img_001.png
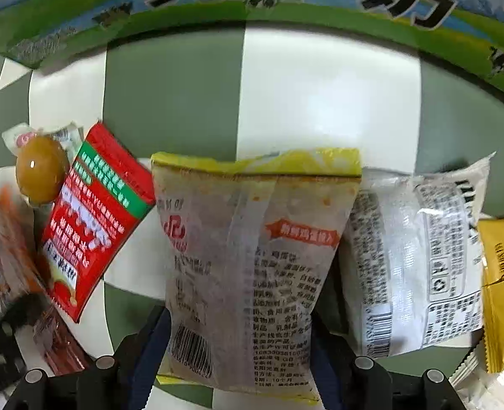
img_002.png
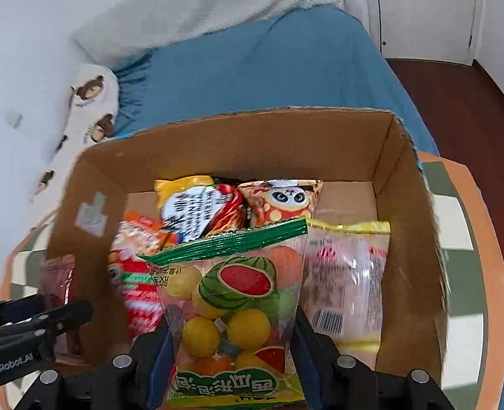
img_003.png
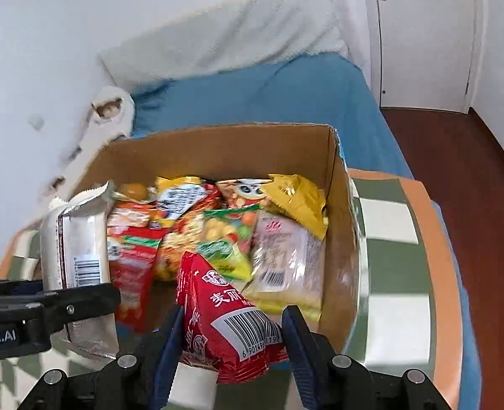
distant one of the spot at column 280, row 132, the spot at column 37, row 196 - the spot at column 37, row 196
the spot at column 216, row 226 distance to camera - 28.5 cm
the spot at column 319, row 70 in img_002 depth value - 82.6 cm
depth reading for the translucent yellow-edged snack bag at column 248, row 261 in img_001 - 8.8 cm
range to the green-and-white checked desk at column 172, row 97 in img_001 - 9.7 cm
